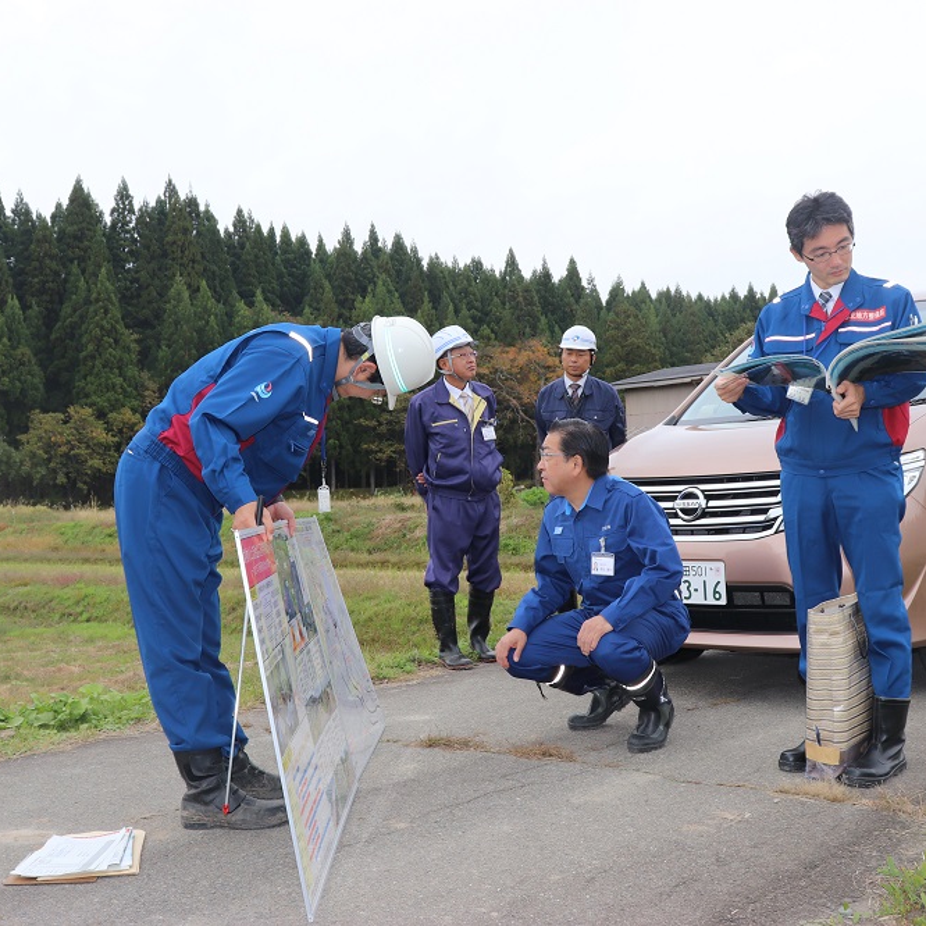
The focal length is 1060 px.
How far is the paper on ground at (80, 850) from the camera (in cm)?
336.3
